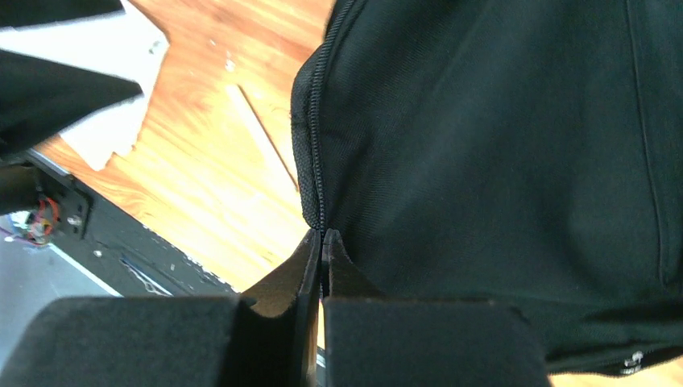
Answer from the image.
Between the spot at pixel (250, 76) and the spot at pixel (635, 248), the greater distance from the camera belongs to the spot at pixel (250, 76).
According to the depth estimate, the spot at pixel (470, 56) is 226 millimeters from the camera.
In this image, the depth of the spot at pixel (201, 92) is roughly 356 millimeters.
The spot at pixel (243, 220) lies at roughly 375 millimeters from the camera.
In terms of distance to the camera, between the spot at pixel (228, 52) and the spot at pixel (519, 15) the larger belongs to the spot at pixel (228, 52).
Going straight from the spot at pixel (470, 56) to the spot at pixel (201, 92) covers 263 millimeters.
